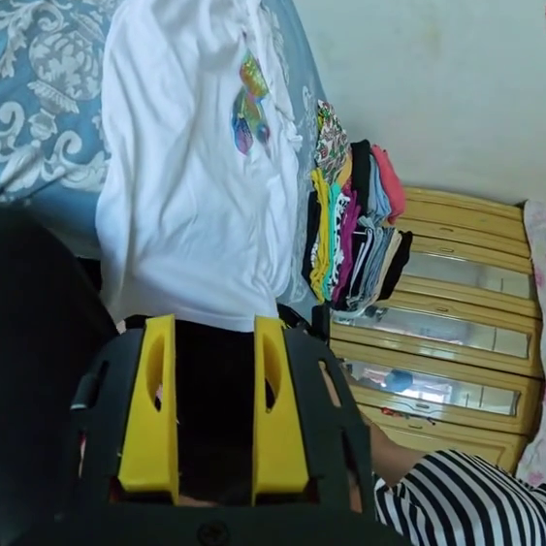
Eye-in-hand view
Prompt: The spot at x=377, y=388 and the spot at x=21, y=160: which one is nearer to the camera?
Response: The spot at x=21, y=160.

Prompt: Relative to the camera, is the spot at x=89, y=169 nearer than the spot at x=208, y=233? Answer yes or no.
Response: Yes.

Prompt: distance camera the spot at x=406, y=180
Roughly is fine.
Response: 77 inches.

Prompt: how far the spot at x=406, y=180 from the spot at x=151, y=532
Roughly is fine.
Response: 91 inches.

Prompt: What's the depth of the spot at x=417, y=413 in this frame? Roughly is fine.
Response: 69 inches.

